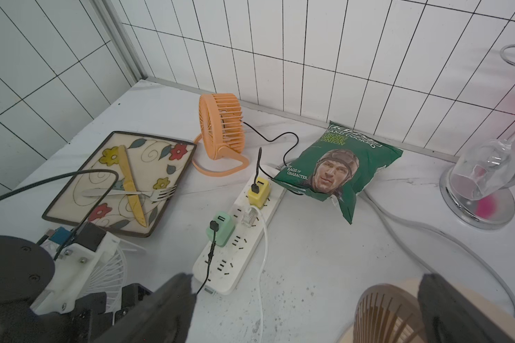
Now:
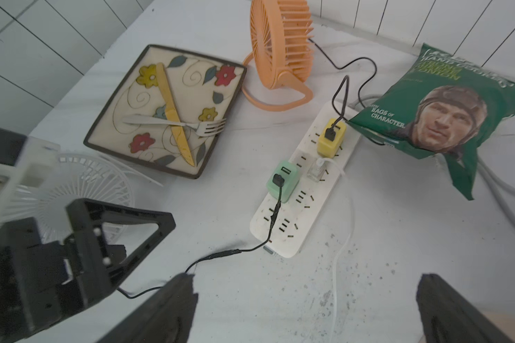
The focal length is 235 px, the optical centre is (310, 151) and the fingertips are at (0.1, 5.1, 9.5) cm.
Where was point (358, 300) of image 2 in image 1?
[284, 323]
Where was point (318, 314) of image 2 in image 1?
[251, 341]
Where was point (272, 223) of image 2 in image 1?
[209, 263]
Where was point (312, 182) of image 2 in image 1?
[245, 227]
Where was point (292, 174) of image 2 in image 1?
[226, 221]
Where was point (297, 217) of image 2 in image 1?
[232, 257]
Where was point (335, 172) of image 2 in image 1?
[263, 217]
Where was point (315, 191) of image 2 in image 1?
[248, 234]
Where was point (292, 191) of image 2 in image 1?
[228, 237]
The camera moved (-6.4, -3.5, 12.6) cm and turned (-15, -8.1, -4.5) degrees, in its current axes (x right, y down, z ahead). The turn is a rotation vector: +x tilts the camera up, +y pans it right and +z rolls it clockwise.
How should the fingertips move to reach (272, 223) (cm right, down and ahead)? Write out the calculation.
Match in image 1: (209, 263)
Lens distortion: small, but non-square pixels can throw off triangulation
Estimated depth ≈ 29.1 cm
Right of the camera ≈ -4.7 cm
Down from the camera ≈ 8.4 cm
From the fingertips = (right, down, depth) − fingertips = (-4.7, 8.4, 29.1) − (0.1, 5.1, 9.5) = (-4.8, 3.3, 19.6) cm
Is that point where the fingertips would close? no
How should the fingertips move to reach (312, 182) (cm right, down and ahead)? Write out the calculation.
Match in image 1: (245, 227)
Lens distortion: small
With the camera's turn undone = (245, 227) rotated by (15, 8.1, 4.5) degrees = (279, 158)
Shift in x = 279 − 312 = -33 px
Pixels from centre = 279 − 310 = -31 px
Depth = (focal length × move right − pixels from centre × move ahead) / shift = (235 × (-6.4) − (-31) × 12.6) / (-33) = (-1504 − (-390.6)) / (-33) = -1113.4 / (-33) = 33.7 cm
Right of the camera ≈ 0.3 cm
Down from the camera ≈ 4.1 cm
From the fingertips = (right, down, depth) − fingertips = (0.3, 4.1, 33.7) − (0.1, 5.1, 9.5) = (0.2, -1.0, 24.2) cm
Is that point where the fingertips would close? no
